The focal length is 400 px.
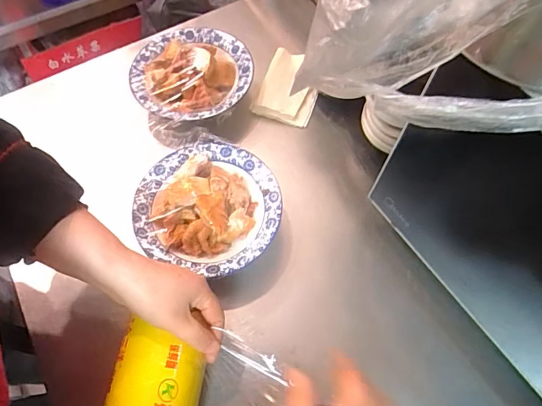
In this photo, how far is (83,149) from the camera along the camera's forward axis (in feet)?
2.266

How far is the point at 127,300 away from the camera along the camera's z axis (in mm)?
332

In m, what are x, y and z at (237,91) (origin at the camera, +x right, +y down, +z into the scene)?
(-0.046, -0.152, 0.543)

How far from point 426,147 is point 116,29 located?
36.73 inches

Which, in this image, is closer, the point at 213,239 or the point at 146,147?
the point at 213,239

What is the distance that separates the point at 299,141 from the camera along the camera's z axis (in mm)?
566

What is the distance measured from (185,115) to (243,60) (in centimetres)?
12.4

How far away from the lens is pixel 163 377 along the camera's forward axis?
349mm

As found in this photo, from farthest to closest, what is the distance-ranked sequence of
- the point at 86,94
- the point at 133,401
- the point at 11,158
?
the point at 86,94
the point at 133,401
the point at 11,158

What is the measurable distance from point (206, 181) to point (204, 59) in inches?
7.21

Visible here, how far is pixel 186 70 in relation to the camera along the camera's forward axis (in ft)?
1.733

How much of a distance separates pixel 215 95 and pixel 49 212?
296 mm

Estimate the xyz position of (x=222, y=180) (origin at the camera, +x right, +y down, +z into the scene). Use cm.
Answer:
(-5.9, -2.7, 47.3)

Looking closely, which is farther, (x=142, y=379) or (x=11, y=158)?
(x=142, y=379)

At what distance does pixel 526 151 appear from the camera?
0.522 m

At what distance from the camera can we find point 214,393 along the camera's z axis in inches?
16.46

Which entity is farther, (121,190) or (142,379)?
(121,190)

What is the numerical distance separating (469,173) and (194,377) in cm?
44.8

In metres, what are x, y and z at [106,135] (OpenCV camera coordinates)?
(-0.289, -0.119, 0.687)

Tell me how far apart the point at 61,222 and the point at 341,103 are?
1.287 feet

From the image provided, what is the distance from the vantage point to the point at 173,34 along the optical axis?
0.594m

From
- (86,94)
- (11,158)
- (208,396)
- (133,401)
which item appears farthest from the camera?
(86,94)

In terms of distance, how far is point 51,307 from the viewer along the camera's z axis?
45.4 centimetres
